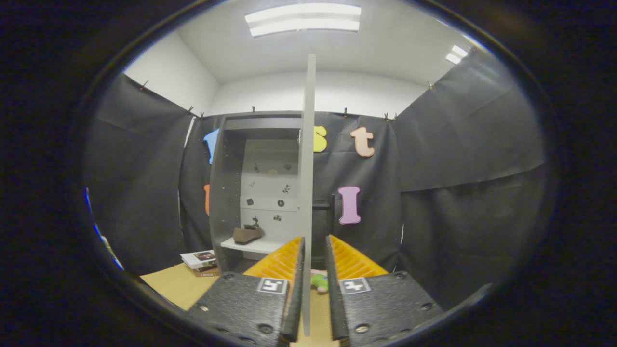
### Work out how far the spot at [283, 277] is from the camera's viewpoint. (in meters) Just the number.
0.08

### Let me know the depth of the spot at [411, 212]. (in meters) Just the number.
0.92

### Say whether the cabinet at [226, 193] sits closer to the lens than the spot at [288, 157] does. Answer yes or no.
Yes.

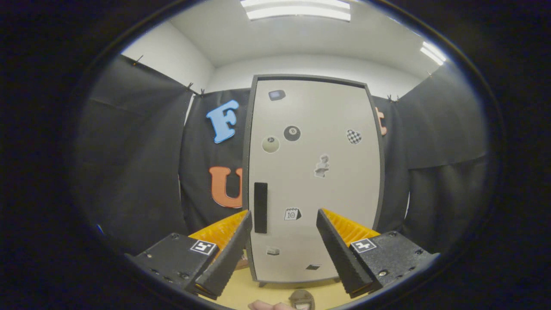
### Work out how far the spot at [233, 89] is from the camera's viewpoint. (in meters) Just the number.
1.03

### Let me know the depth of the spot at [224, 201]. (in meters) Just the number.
0.83

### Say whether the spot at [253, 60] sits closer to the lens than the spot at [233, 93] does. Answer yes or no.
No.

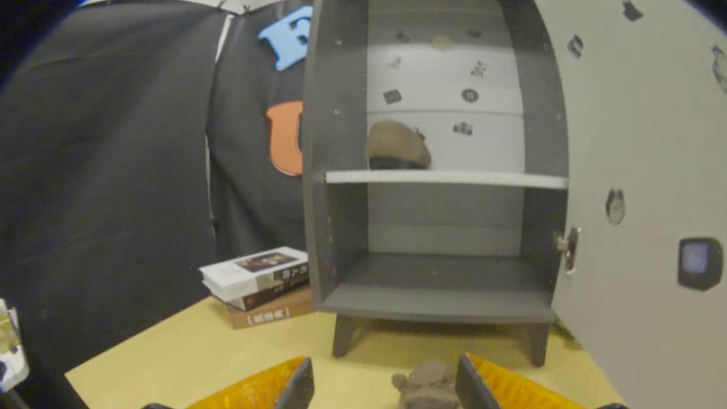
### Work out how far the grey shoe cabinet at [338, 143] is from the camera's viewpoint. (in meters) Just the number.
0.48

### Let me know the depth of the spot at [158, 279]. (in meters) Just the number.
0.75

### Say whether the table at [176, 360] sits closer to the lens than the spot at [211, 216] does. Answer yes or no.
Yes.

